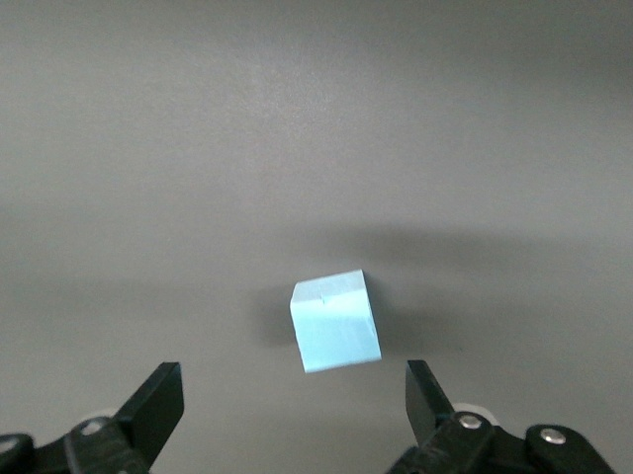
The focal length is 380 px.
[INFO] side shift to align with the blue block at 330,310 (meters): right: 0.02
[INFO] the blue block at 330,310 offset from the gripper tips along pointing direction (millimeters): 124
